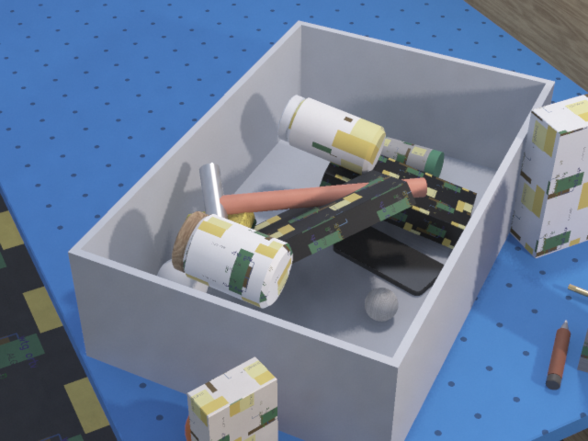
Taking depth into account, the spot at [163, 215] and the marker at [558, 357] are 1.7 feet apart.
The real-world distance between the jar at [332, 134] and the phone at [390, 260] is approximately 0.6 feet.
The distance of the spot at [299, 378] from the spot at [154, 321] is about 0.6 feet.
